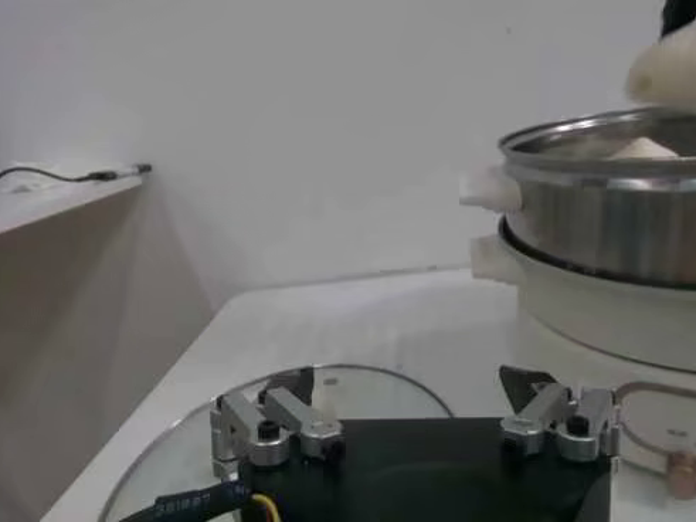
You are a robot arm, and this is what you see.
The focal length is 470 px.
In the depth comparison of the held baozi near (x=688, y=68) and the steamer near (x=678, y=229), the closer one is the steamer.
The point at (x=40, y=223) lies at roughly 79.0 centimeters from the camera.
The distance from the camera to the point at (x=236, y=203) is 73.6 centimeters.
